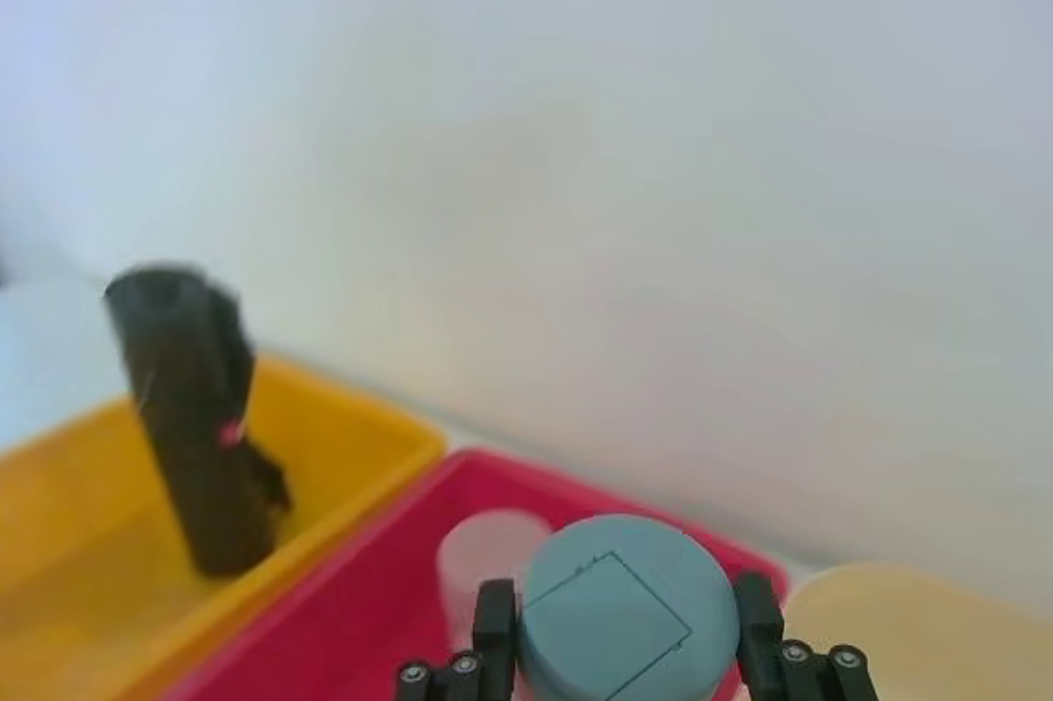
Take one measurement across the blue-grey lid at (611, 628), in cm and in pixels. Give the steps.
True size ≈ 4.7 cm
Opposite edges: (521, 612), (736, 651)
Size in pixels = √((736 - 521)² + (651 - 612)²) = 219 px
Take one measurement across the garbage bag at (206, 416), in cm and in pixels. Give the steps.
True size ≈ 4.6 cm
Opposite edges: (145, 434), (246, 405)
Size in pixels = √((246 - 145)² + (434 - 405)²) = 105 px
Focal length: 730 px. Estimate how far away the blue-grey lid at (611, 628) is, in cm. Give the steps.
Distance = focal length × true size / size in pixels = 730 × 4.7 / 219 = 15.7 cm
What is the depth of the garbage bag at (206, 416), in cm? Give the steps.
Distance = focal length × true size / size in pixels = 730 × 4.6 / 105 = 32.0 cm
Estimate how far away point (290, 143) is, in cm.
46.7
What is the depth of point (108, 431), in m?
0.393
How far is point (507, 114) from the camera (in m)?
0.384
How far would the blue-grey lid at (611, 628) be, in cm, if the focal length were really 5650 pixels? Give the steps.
Distance = focal length × true size / size in pixels = 5650 × 4.7 / 219 = 121.3 cm
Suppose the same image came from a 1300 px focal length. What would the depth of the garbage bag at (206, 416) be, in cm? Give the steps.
Distance = focal length × true size / size in pixels = 1300 × 4.6 / 105 = 57.0 cm
